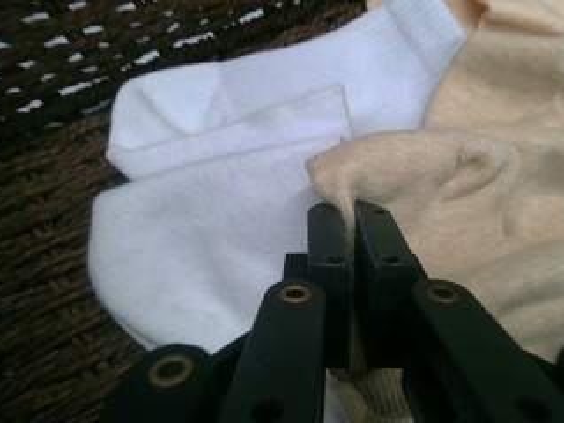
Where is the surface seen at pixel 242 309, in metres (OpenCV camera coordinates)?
(-0.012, 0.031, 0.121)

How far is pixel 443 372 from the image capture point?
5.7cm

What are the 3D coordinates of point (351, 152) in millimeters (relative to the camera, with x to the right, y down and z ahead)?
(17, -15, 94)

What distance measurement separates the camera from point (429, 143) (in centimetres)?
9.4

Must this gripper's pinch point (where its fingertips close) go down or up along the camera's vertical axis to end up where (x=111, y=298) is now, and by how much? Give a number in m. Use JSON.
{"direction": "down", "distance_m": 0.020}

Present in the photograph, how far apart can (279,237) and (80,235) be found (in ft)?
0.285

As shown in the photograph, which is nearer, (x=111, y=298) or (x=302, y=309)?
(x=302, y=309)

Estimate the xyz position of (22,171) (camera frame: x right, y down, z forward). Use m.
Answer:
(-0.104, -0.016, 0.159)

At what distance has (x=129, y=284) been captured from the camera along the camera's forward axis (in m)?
0.125

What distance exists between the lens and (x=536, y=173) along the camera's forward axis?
0.425 feet

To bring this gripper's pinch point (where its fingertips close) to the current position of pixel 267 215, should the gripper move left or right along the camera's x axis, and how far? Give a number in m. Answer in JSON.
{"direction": "left", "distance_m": 0.021}

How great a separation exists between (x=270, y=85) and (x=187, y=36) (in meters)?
0.044

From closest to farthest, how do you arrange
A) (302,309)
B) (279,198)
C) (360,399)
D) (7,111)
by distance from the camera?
1. (302,309)
2. (360,399)
3. (279,198)
4. (7,111)

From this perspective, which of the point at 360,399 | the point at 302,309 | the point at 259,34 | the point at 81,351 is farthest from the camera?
the point at 259,34

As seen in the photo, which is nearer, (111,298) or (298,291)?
(298,291)

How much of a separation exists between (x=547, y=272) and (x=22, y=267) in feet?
0.562

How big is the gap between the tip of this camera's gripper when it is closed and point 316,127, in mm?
42

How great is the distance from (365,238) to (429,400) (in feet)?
0.110

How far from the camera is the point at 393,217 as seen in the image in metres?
0.090

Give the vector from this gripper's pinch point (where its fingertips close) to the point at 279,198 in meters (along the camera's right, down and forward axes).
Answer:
(-0.017, -0.011, 0.002)

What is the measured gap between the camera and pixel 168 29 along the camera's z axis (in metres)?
0.161

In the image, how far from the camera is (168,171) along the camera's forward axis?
0.132 metres

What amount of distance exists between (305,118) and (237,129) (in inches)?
0.99

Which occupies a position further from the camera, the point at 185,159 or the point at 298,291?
the point at 185,159

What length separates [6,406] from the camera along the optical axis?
131 millimetres

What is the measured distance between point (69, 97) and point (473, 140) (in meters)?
0.158

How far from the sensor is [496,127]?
0.440 ft
